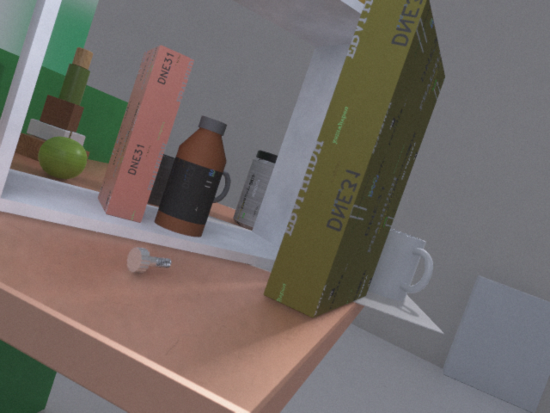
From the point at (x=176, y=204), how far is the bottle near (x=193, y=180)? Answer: around 3.2 cm
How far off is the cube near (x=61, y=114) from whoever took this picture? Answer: around 82.5 cm
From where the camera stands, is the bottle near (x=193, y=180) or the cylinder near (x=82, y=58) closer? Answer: the bottle
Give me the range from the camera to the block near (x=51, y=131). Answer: around 81.7 cm
